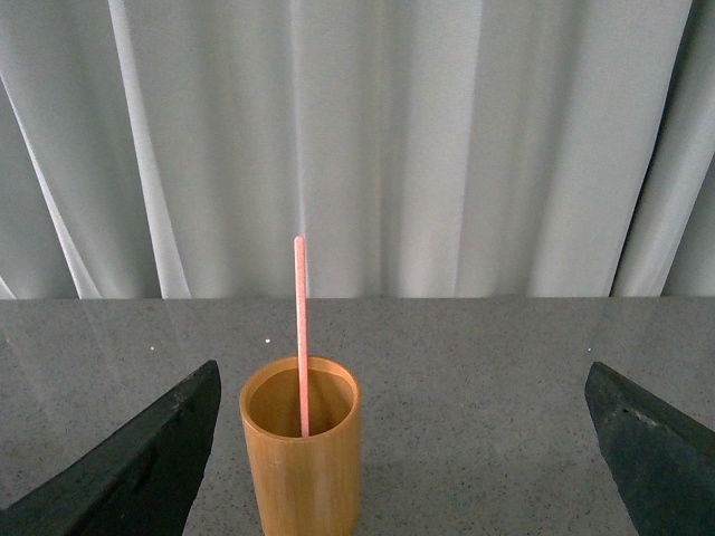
<question>Would the holder at (303, 458) remain out ahead of the end effector after it moves 4 centimetres forward? Return a boolean.</question>
<answer>True</answer>
<question>Figure out whether the holder at (303, 458) lies left or right of the hand.</question>
<answer>left</answer>
<question>What's the depth to the chopstick at (299, 336) in centimeters? A rough figure will do.</question>
<answer>About 32 centimetres from the camera.</answer>
<question>Vertical misalignment, gripper frame, to the holder at (303, 458): how much and which way in centimeters? A rough figure will do.</question>
<answer>Should be 16 centimetres down.</answer>
